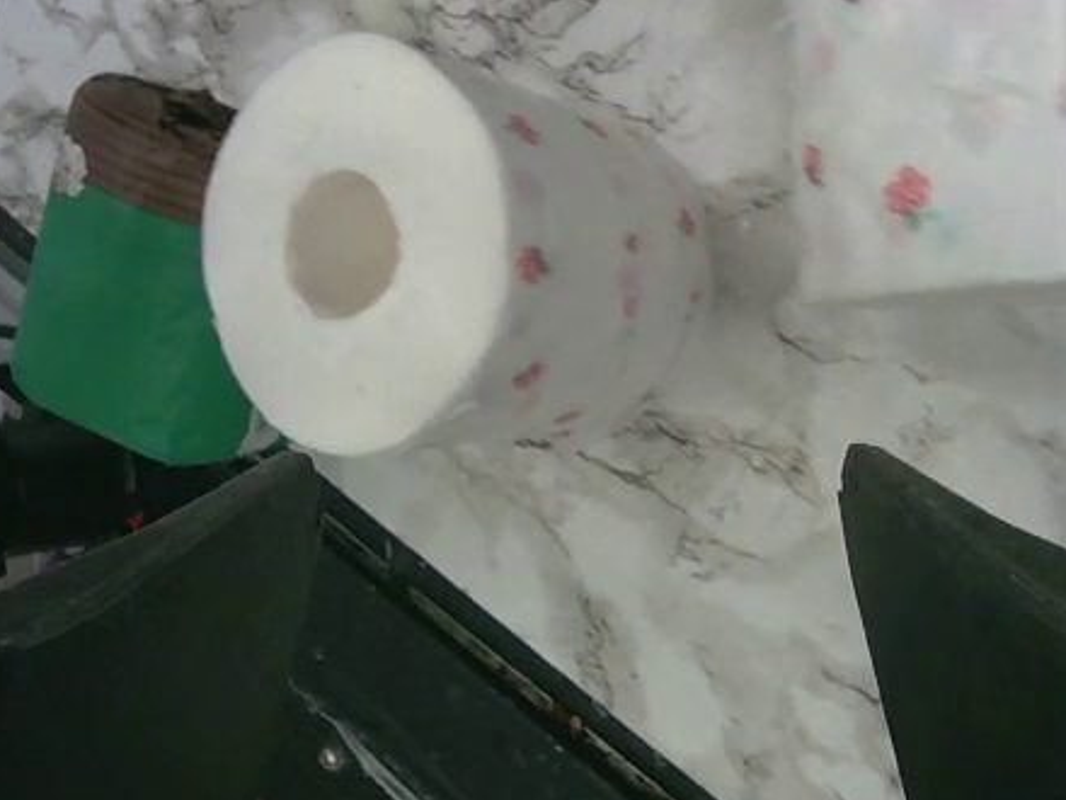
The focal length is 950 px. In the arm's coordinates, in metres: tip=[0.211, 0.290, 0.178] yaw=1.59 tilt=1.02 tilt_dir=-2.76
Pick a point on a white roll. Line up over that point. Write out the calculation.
White roll: at (449, 258)
Going straight down, the gripper lands at: (867, 432)
Error right in the image ≈ -0.065 m
Error up in the image ≈ 0.045 m
Image right, in the arm's axes = (cos(yaw), sin(yaw)) = (cos(1.59), sin(1.59)) = (-0.019, 1.000)
Image up, in the arm's axes = (-sin(yaw), cos(yaw)) = (-1.000, -0.019)
Move = error right · image right + error up · image up = -0.065 · (-0.019, 1.000) + 0.045 · (-1.000, -0.019) = (-0.044, -0.066) m
Target = tip + move = (0.211, 0.290) + (-0.044, -0.066) = (0.167, 0.224) m
Length of the move = √((-0.044)² + (-0.066)²) = 0.079 m
Already lined up (within 0.02 m)? 0.079 ≥ 0.02, so no
